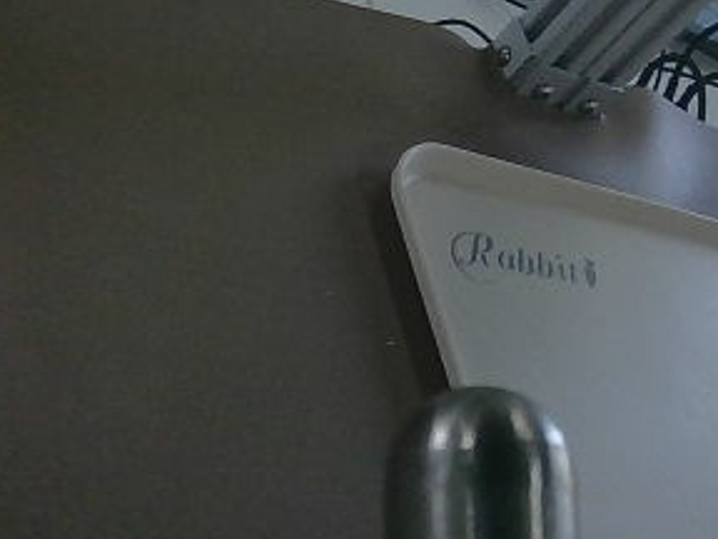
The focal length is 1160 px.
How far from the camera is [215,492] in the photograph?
34.8 cm

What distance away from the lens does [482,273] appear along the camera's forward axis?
47.9 centimetres

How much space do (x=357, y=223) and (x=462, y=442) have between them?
1.096ft

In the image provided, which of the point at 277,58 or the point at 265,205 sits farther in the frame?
the point at 277,58

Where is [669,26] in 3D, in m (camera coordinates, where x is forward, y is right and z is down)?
(0.558, 0.150, -0.118)

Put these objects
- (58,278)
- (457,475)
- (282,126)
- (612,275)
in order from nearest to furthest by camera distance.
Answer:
(457,475), (58,278), (282,126), (612,275)

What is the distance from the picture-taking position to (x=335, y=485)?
0.38 m

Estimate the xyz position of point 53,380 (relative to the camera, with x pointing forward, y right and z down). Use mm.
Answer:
(340, -88, 32)

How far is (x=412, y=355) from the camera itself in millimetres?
430

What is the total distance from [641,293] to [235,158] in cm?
21.0

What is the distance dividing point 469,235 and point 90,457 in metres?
0.21

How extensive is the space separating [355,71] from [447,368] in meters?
0.15

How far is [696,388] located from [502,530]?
1.388ft

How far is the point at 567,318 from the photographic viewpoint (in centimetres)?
49.4

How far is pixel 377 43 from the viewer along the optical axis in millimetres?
538

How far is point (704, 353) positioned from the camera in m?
0.54

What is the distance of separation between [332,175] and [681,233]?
213 mm

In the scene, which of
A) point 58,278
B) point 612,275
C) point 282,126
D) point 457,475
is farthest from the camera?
point 612,275

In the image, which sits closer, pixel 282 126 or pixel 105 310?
pixel 105 310

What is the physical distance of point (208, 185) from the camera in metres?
0.42

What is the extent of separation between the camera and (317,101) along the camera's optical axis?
487mm

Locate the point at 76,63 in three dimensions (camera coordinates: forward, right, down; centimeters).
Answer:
(42.0, -10.1, -7.3)

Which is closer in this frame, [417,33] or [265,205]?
[265,205]
